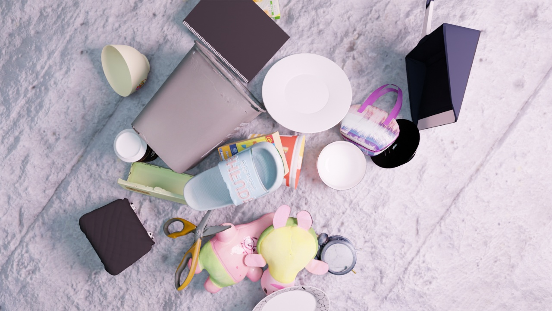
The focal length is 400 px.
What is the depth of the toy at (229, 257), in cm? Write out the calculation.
Opposite edges: (274, 213), (207, 291)
True size ≈ 23.5 cm
Size in pixels = √((274 − 207)² + (291 − 213)²) = 103 px
Depth = focal length × true size / size in pixels = 400 × 23.5 / 103 = 91.3 cm
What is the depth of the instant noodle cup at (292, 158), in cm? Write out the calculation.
Opposite edges: (247, 137), (305, 137)
True size ≈ 13.1 cm
Size in pixels = 305 − 247 = 58 px
Depth = focal length × true size / size in pixels = 400 × 13.1 / 58 = 90.3 cm
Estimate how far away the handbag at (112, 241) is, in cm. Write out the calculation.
Opposite edges: (100, 207), (135, 262)
True size ≈ 15.3 cm
Size in pixels = √((135 − 100)² + (262 − 207)²) = 65 px
Depth = focal length × true size / size in pixels = 400 × 15.3 / 65 = 94.2 cm
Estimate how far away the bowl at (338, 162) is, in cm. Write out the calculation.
Opposite edges: (316, 165), (366, 165)
True size ≈ 11.7 cm
Size in pixels = 366 − 316 = 50 px
Depth = focal length × true size / size in pixels = 400 × 11.7 / 50 = 93.6 cm
